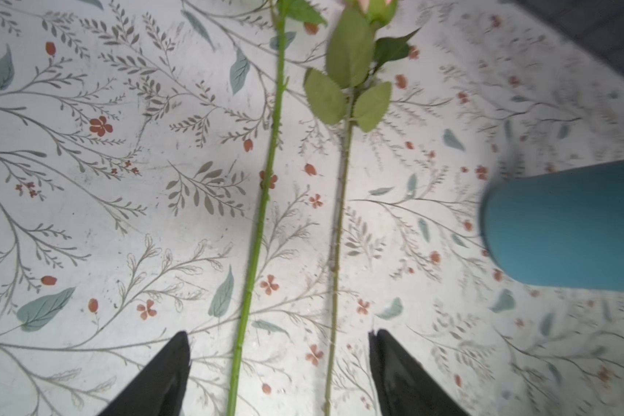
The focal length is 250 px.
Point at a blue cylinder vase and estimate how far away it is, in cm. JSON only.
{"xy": [553, 220], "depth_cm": 19.5}
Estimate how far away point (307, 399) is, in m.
0.186
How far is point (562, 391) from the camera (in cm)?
24.8
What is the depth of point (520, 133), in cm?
28.8
